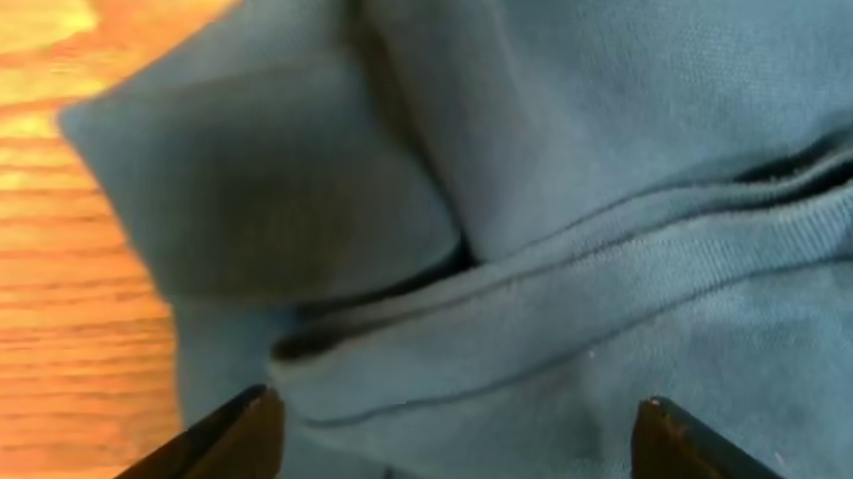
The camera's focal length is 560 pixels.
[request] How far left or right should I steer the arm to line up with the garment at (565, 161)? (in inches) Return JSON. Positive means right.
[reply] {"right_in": 0.9}
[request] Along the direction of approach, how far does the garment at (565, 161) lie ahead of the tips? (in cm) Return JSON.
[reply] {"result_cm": 4.4}
